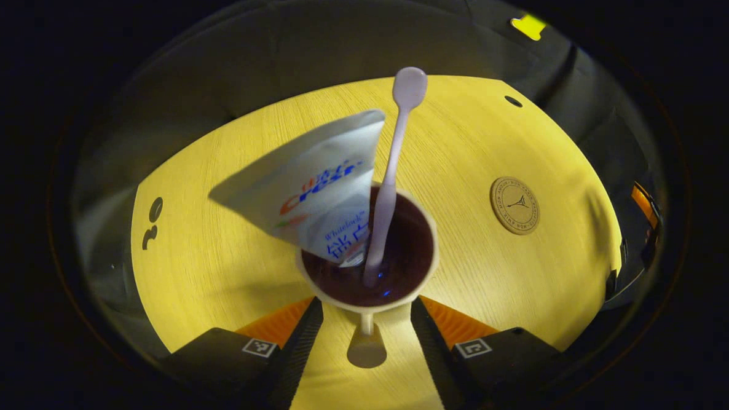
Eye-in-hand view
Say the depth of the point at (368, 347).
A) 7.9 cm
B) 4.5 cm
A) 7.9 cm

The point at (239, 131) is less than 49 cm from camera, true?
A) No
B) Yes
B) Yes

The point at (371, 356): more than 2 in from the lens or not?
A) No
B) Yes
B) Yes

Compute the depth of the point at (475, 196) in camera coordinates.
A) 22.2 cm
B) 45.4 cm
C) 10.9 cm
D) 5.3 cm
A) 22.2 cm

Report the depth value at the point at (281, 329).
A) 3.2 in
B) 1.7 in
A) 3.2 in

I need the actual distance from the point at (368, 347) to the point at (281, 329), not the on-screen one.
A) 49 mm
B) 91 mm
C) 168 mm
A) 49 mm

